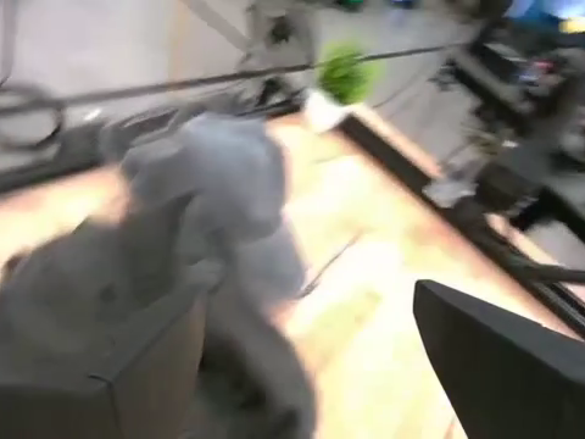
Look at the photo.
is the point at [416, 265] closer than 1400 mm to the camera
yes
Let me know the depth of the point at [232, 417].
306 mm
More than 200 mm between the camera and the point at [283, 223]?
yes
The point at [171, 245] — depth?
324 mm
Depth-wise, how much farther is the point at [464, 171] than the point at [190, 299]?
711 mm
